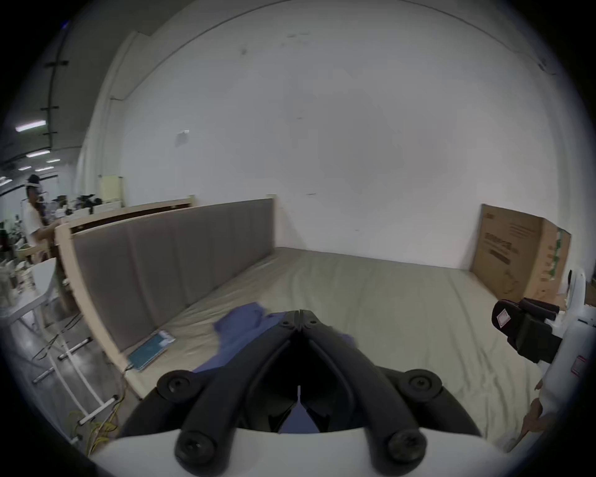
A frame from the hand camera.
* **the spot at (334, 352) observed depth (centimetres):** 6.7
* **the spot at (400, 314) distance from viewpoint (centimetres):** 55.1
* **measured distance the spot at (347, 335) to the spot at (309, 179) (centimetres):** 95.2
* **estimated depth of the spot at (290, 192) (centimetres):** 119.0
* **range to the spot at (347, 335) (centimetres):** 47.7
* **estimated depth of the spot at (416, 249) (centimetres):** 101.0
